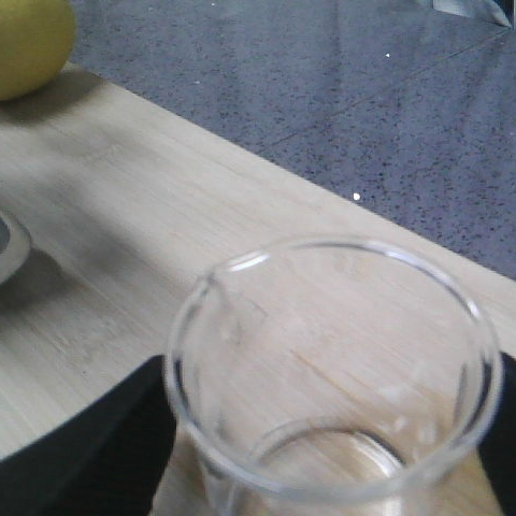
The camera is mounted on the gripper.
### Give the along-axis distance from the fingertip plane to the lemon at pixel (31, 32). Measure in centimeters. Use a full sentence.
The along-axis distance from the fingertips to the lemon at pixel (31, 32) works out to 17 cm.

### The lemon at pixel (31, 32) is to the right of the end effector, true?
nope

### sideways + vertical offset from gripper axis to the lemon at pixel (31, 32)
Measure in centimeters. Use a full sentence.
Move the gripper 14 cm to the left and 8 cm up.

